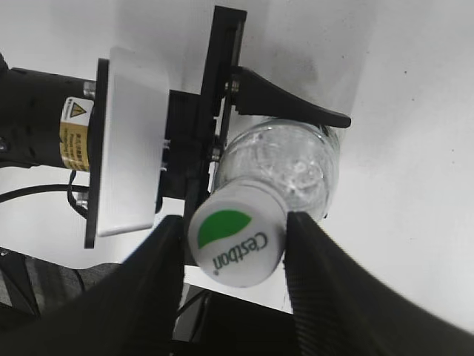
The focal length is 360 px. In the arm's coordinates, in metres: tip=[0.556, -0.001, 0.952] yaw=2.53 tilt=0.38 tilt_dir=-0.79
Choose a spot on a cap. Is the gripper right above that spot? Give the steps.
Cap: at (237, 236)
Spot straight below the gripper: (237, 237)
Error right in the image ~ 0.001 m
Error up in the image ~ 0.001 m
Image right, in the arm's axes = (cos(yaw), sin(yaw)) = (cos(2.53), sin(2.53)) = (-0.819, 0.574)
Image up, in the arm's axes = (-sin(yaw), cos(yaw)) = (-0.574, -0.819)
Move = error right * image right + error up * image up = 0.001 * (-0.819, 0.574) + 0.001 * (-0.574, -0.819) = (-0.001, 0.000) m
Target = tip + move = (0.556, -0.001) + (-0.001, 0.000) = (0.555, -0.001) m
Distance to move = sqrt((-0.001)**2 + 0.000**2) = 0.001 m
Lined up (within 0.02 m)? 0.001 < 0.02, so yes
